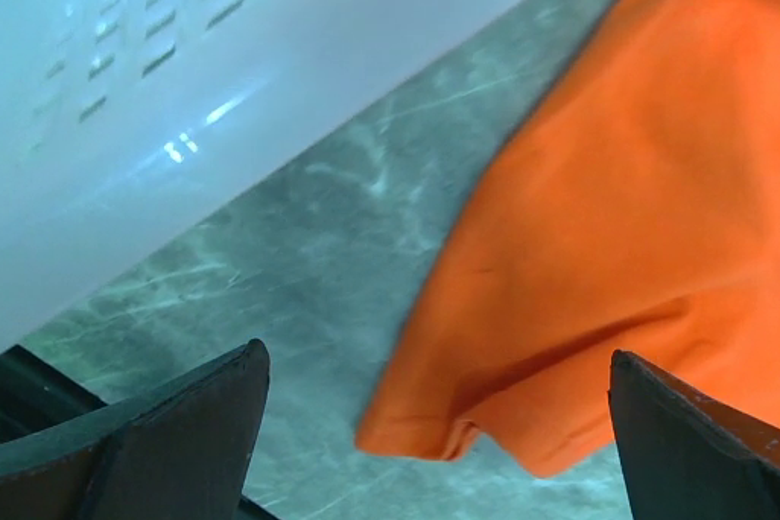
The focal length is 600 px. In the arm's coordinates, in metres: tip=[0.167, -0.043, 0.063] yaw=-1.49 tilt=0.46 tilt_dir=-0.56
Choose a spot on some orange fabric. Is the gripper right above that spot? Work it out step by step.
Orange fabric: at (716, 206)
Spot straight below the gripper: (395, 260)
Error right in the picture: about 0.112 m
Error up in the picture: about 0.012 m
Picture right, in the arm's axes = (cos(yaw), sin(yaw)) = (cos(-1.49), sin(-1.49)) = (0.081, -0.997)
Picture up, in the arm's axes = (-sin(yaw), cos(yaw)) = (0.997, 0.081)
Move = error right * picture right + error up * picture up = 0.112 * (0.081, -0.997) + 0.012 * (0.997, 0.081) = (0.021, -0.111) m
Target = tip + move = (0.167, -0.043) + (0.021, -0.111) = (0.188, -0.154) m
Length of the move = sqrt(0.021^2 + (-0.111)^2) = 0.113 m
Lined up (within 0.02 m)? 0.113 >= 0.02, so no
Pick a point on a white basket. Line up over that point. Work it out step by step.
White basket: at (335, 5)
Spot straight below the gripper: (395, 260)
Error right in the picture: about -0.021 m
Error up in the picture: about 0.084 m
Picture right, in the arm's axes = (cos(yaw), sin(yaw)) = (cos(-1.49), sin(-1.49)) = (0.081, -0.997)
Picture up, in the arm's axes = (-sin(yaw), cos(yaw)) = (0.997, 0.081)
Move = error right * picture right + error up * picture up = -0.021 * (0.081, -0.997) + 0.084 * (0.997, 0.081) = (0.082, 0.028) m
Target = tip + move = (0.167, -0.043) + (0.082, 0.028) = (0.249, -0.015) m
Length of the move = sqrt(0.082^2 + 0.028^2) = 0.087 m
Lined up before the move (within 0.02 m)? 0.087 >= 0.02, so no
